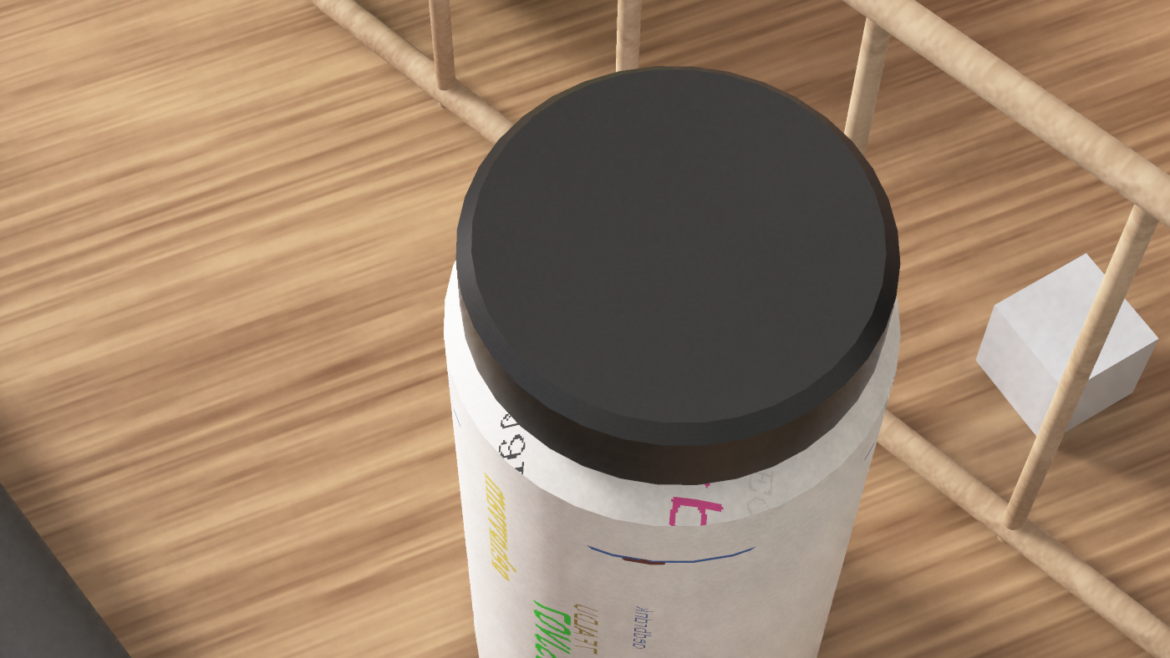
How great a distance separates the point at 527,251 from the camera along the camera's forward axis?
26.8 centimetres

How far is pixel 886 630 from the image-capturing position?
0.385 meters

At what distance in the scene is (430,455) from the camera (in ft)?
1.316

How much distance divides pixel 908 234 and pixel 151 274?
0.481 feet

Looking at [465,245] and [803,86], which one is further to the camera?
[803,86]

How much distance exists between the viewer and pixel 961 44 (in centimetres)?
30.2

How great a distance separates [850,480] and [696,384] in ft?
0.125

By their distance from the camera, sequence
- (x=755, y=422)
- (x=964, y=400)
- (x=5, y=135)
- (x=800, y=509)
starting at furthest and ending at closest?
(x=5, y=135), (x=964, y=400), (x=800, y=509), (x=755, y=422)

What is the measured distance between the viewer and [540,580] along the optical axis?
302 mm

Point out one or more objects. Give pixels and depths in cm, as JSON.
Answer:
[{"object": "jar", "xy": [667, 368], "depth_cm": 26.0}]

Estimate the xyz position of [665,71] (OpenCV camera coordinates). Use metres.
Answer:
(0.010, -0.033, 0.281)

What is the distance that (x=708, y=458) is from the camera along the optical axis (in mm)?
261

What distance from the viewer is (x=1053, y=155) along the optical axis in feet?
1.424

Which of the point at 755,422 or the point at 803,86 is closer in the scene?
the point at 755,422

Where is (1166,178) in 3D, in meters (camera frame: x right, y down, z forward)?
(0.078, -0.020, 0.292)

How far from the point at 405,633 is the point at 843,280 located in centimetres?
14.6

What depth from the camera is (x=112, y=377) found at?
409mm

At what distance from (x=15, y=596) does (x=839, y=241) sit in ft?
0.539
